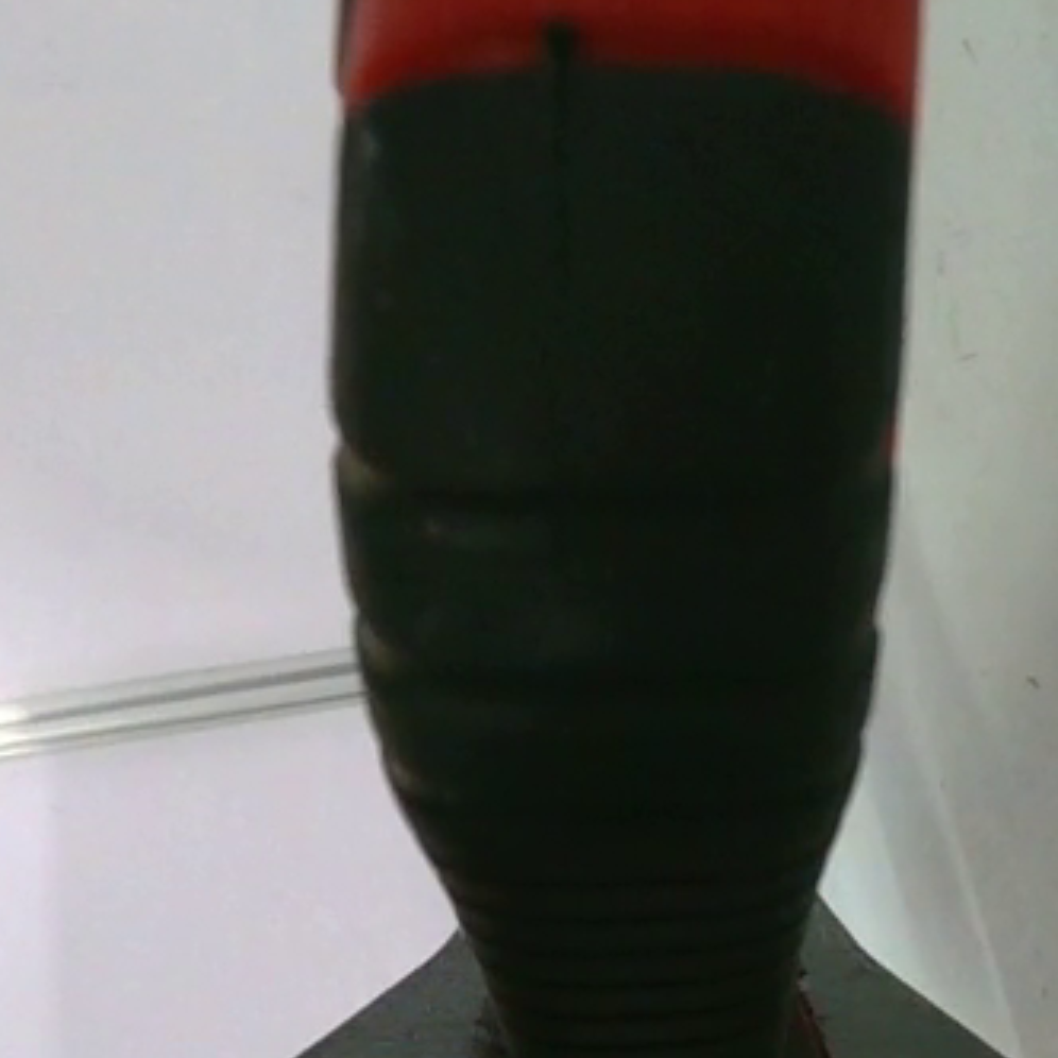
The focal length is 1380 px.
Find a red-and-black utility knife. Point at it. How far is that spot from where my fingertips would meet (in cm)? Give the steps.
Where the fingertips would meet: at (655, 878), depth ≈ 14.9 cm
Red-and-black utility knife: at (626, 106), depth ≈ 5.2 cm
Forward = object depth - fingertip depth = 5.2 - 14.9 = -9.7 cm
Right of the fingertips ≈ -0.1 cm
Down from the fingertips ≈ -4.1 cm
Distance = √(forward² + right² + down²) = √((-9.7)² + (-0.1)² + (-4.1)²) = 10.5 cm
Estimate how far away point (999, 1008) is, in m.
0.386
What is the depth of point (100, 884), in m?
0.898
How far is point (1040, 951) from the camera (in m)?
0.348
